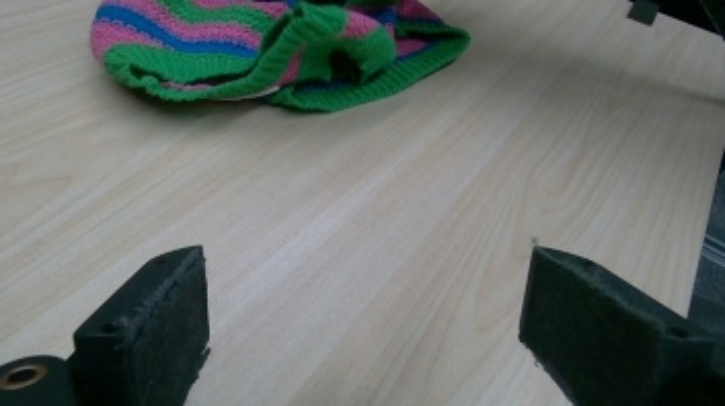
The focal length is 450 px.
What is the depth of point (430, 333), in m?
0.165
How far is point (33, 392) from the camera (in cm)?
6.1
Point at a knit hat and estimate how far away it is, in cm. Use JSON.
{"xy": [325, 56], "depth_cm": 22.7}
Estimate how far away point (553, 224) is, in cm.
20.9
